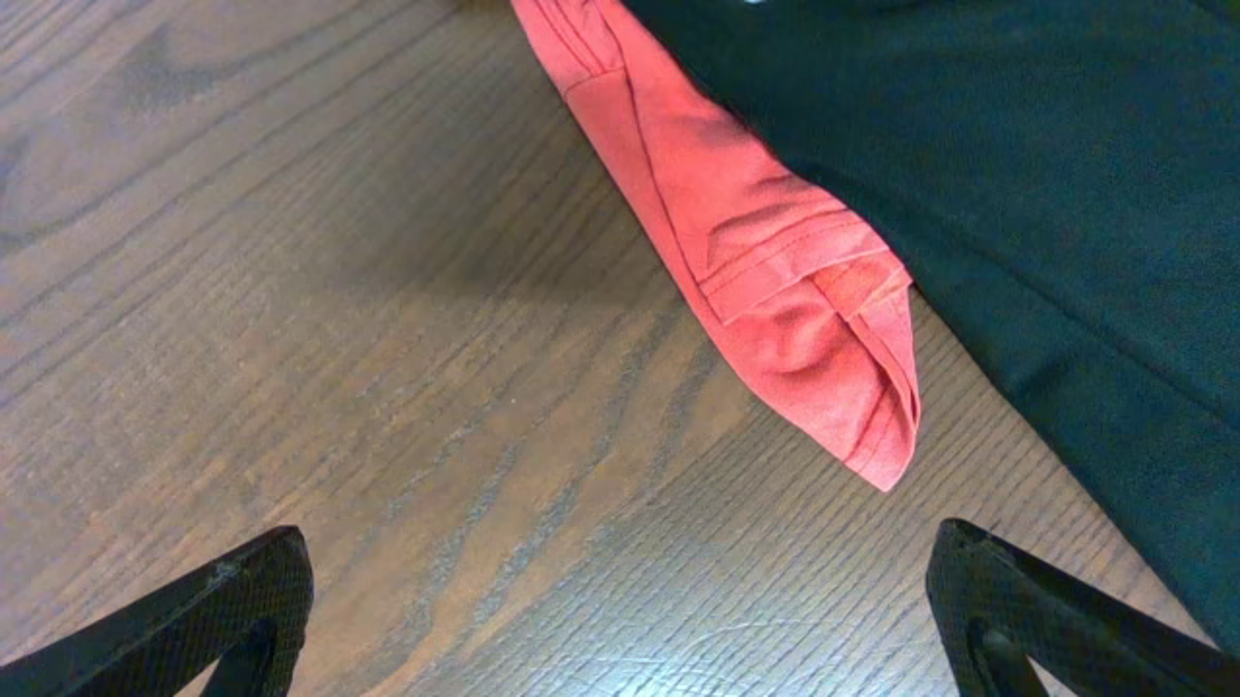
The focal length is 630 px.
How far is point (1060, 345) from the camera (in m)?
0.219
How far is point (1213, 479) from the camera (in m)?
0.209
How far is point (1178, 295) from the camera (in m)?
0.218
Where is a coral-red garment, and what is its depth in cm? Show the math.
Position in the image: (789, 277)
Opposite edges: (669, 270), (790, 173)
Size in pixels = √((790 − 669)² + (270 − 173)²) = 155 px
True size ≈ 5.4 cm
Distance = focal length × true size / size in pixels = 630 × 5.4 / 155 = 21.9 cm
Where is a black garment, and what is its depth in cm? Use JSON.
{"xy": [1014, 124], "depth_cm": 22.7}
